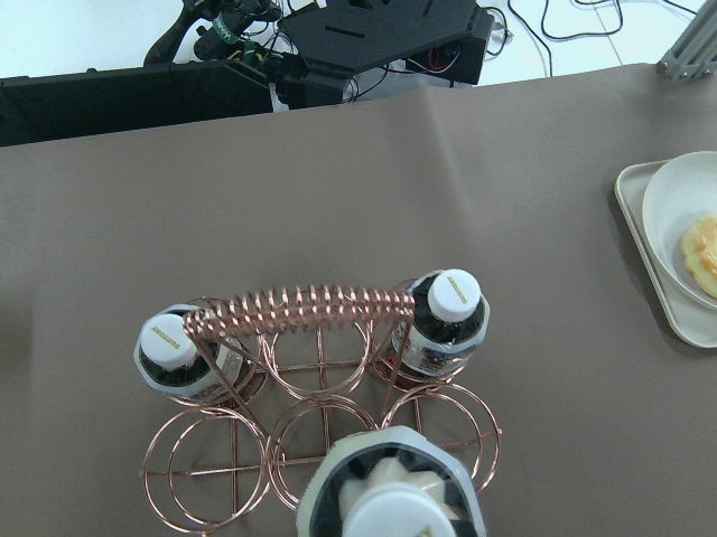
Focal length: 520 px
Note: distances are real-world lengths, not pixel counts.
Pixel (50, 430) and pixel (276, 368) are 21.6 cm apart.
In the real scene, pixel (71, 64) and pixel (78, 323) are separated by 54.2 cm, point to point.
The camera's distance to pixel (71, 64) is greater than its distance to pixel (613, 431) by 34.7 cm.
